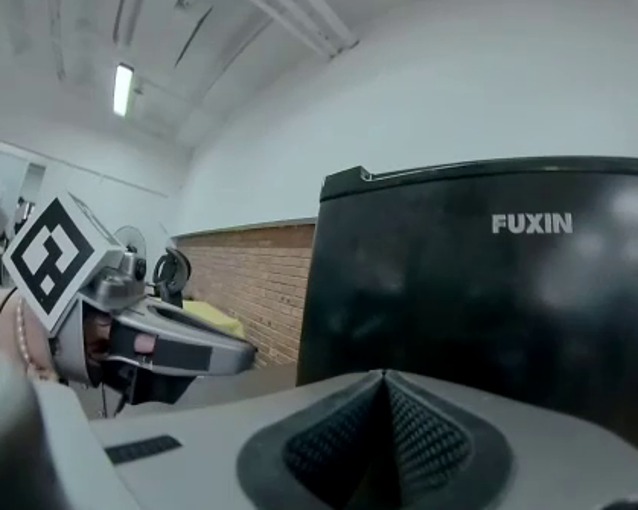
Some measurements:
how far away is the door at (532, 299) from the camera in this shot
1. 48mm
2. 203mm
3. 99mm
4. 418mm

3. 99mm

What's the as-the-crow-flies distance from pixel (533, 70) to pixel (223, 302)?
1. 2761mm
2. 1656mm

1. 2761mm

Kindly provide the distance between pixel (507, 66) and the door at (532, 299).
1. 1166mm
2. 615mm

1. 1166mm

Looking at this photo, what's the depth of pixel (533, 70)?
1. 145mm
2. 77mm
3. 511mm
4. 272mm

3. 511mm

What distance separates pixel (236, 420) from pixel (472, 314)?
1. 42mm
2. 94mm
3. 140mm
4. 63mm

3. 140mm

